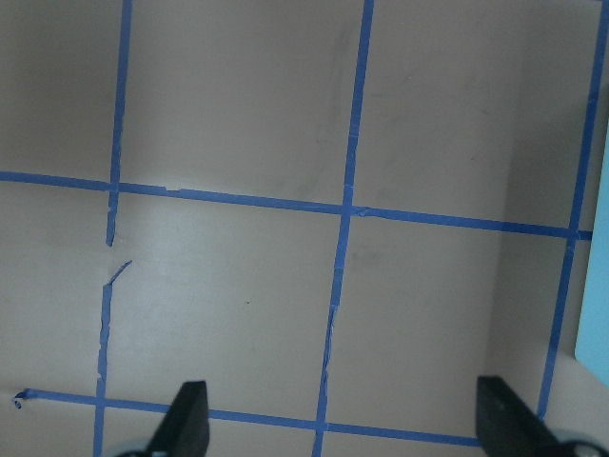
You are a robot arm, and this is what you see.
- Let me know the depth of the spot at pixel (x=540, y=127).
- approximately 447 millimetres
- Need depth of the spot at pixel (x=364, y=253) from the camera.
- approximately 465 millimetres
- At what distance from the camera does the spot at pixel (x=501, y=360) appear?
- approximately 473 millimetres
- Give the depth of the spot at pixel (x=105, y=223) relative to the camera.
- approximately 468 millimetres
- Looking at this photo, what's the depth of the spot at pixel (x=540, y=20)?
- approximately 436 millimetres
